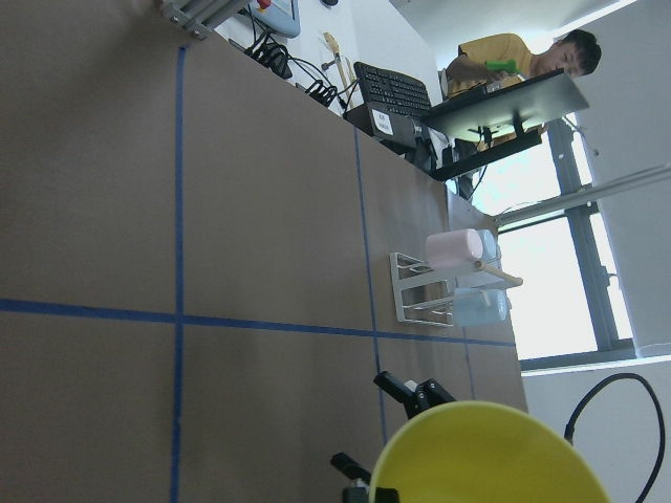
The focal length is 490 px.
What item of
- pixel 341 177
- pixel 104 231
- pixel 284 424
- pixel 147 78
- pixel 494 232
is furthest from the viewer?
pixel 494 232

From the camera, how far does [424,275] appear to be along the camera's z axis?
34.60 inches

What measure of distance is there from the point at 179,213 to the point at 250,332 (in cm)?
16.4

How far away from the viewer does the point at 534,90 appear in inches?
41.86

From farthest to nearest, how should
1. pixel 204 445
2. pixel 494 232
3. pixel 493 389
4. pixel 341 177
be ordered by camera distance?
pixel 494 232
pixel 493 389
pixel 341 177
pixel 204 445

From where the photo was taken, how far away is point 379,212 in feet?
3.079

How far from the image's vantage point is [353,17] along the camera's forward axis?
1.299m

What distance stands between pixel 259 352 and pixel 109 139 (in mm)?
292

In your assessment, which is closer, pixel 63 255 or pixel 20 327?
pixel 20 327

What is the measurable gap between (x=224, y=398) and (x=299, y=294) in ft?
0.634

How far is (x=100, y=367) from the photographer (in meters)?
0.435

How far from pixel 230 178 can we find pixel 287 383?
0.894ft

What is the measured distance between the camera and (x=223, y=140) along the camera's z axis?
634 mm

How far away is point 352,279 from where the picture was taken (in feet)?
2.647

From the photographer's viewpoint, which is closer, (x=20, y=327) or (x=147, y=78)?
(x=20, y=327)

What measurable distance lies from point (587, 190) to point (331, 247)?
968 millimetres

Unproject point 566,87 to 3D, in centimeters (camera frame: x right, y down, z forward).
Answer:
(51.5, -37.3, 108.7)

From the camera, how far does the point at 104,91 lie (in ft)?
1.661

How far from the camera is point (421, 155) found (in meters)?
1.336

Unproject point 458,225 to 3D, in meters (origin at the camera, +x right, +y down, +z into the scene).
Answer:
(0.323, -0.075, 1.283)

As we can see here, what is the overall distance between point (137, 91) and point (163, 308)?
24.4cm

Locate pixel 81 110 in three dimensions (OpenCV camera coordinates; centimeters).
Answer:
(-25.1, -14.2, 47.9)

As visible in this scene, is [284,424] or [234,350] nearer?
[234,350]
